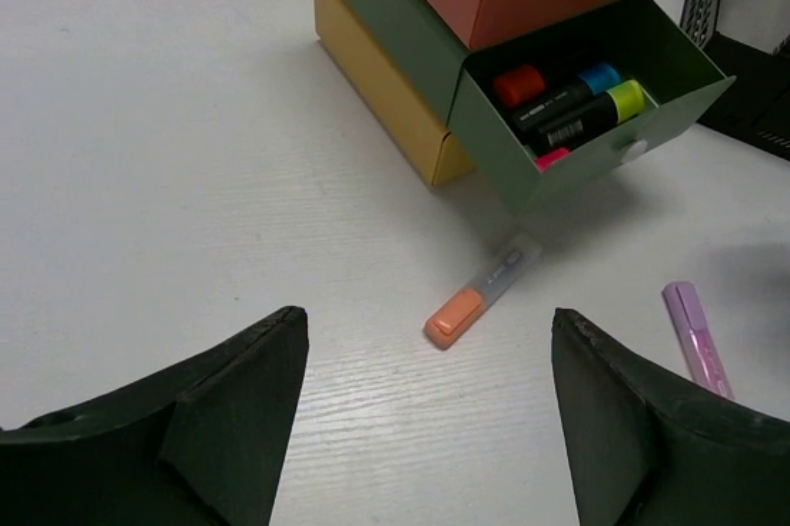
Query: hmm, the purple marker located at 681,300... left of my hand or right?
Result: Right.
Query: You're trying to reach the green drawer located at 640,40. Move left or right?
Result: Right.
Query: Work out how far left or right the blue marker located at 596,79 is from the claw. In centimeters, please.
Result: 11.8 cm right.
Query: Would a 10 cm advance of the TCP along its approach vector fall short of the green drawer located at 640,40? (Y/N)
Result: Y.
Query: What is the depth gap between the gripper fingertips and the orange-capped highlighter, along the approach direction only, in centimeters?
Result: 15.8 cm.
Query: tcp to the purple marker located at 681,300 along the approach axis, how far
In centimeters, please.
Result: 17.6 cm.
